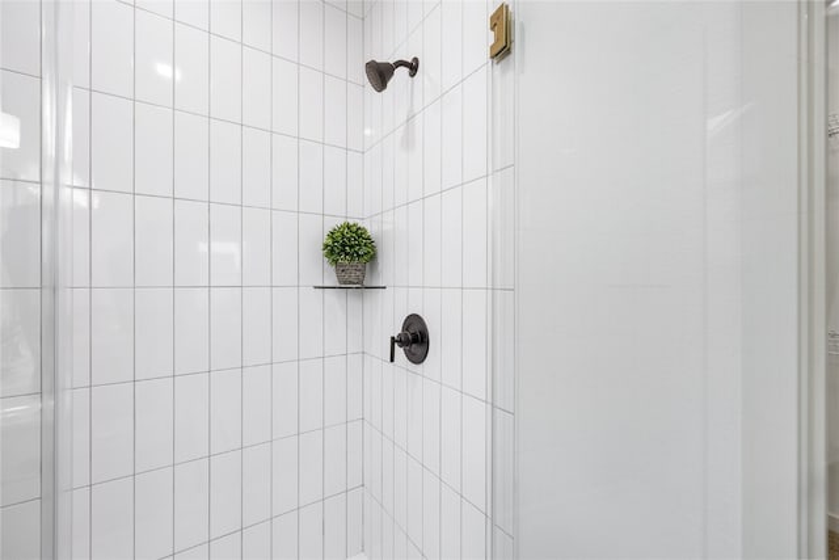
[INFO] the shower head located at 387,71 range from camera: 153.5 cm
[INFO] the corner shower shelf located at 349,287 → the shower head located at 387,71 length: 84.1 cm
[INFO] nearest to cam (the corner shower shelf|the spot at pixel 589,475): the spot at pixel 589,475
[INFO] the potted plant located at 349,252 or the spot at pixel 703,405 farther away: the potted plant located at 349,252
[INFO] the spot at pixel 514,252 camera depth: 115.9 cm
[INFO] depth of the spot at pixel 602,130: 93.9 cm
